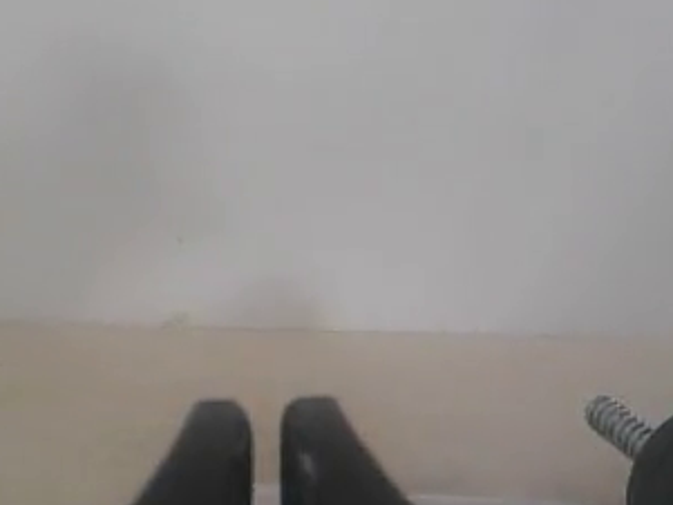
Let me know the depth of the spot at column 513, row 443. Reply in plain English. It's roughly 74.4 centimeters from the lens.
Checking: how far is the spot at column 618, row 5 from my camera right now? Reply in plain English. Around 79.3 centimeters.
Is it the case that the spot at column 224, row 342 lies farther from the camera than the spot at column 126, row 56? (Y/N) Y
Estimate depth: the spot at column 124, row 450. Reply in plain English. Estimated at 59.6 centimeters.
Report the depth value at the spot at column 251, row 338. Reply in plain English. I'd estimate 78.5 centimeters.
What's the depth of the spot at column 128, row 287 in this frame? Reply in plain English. It's 73.5 centimeters away.
